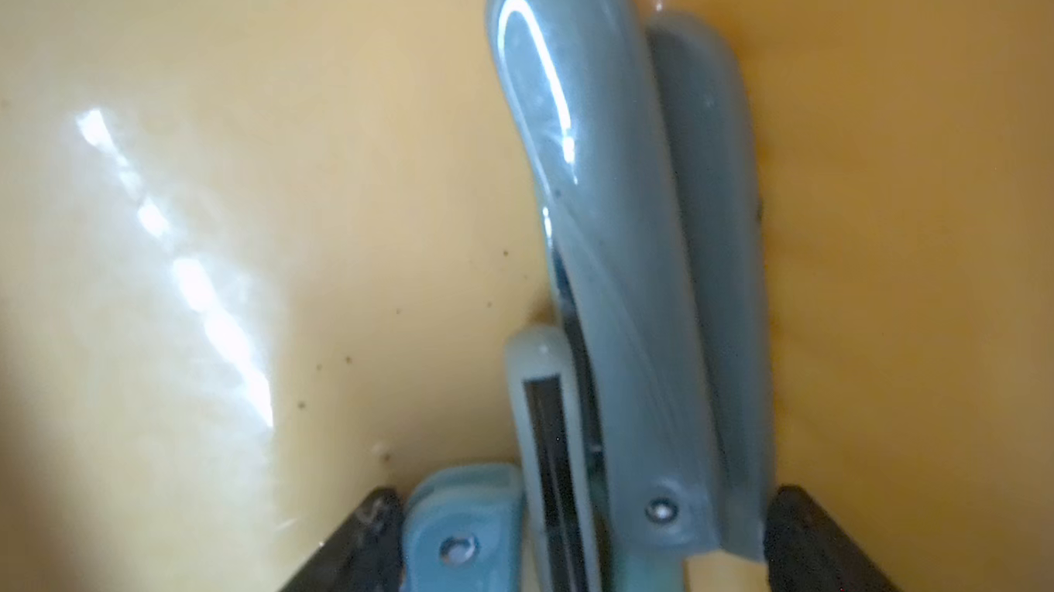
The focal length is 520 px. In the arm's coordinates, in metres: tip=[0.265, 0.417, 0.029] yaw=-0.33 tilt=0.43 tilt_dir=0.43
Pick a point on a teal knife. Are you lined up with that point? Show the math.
Teal knife: pixel (463, 575)
Where the gripper would land: (575, 522)
Gap right in the image ≈ -0.021 m
Gap up in the image ≈ -0.004 m
Image right, in the arm's axes = (cos(yaw), sin(yaw)) = (cos(-0.33), sin(-0.33)) = (0.946, -0.324)
Image up, in the arm's axes = (-sin(yaw), cos(yaw)) = (0.324, 0.946)
Move = gap right · image right + gap up · image up = -0.021 · (0.946, -0.324) + (-0.004) · (0.324, 0.946) = (-0.021, 0.003) m
Goal = tip + move = (0.265, 0.417) + (-0.021, 0.003) = (0.244, 0.420) m
Length of the move = √((-0.021)² + 0.003²) = 0.021 m
Lined up (within 0.02 m)? 0.021 ≥ 0.02, so no
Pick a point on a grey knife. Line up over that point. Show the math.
Grey knife: pixel (599, 214)
Where the gripper would land: (575, 522)
Gap right in the image ≈ -0.001 m
Gap up in the image ≈ 0.055 m
Image right, in the arm's axes = (cos(yaw), sin(yaw)) = (cos(-0.33), sin(-0.33)) = (0.946, -0.324)
Image up, in the arm's axes = (-sin(yaw), cos(yaw)) = (0.324, 0.946)
Move = gap right · image right + gap up · image up = -0.001 · (0.946, -0.324) + 0.055 · (0.324, 0.946) = (0.017, 0.052) m
Goal = tip + move = (0.265, 0.417) + (0.017, 0.052) = (0.282, 0.469) m
Length of the move = √(0.017² + 0.052²) = 0.055 m
Lined up before the move (within 0.02 m)? 0.055 ≥ 0.02, so no
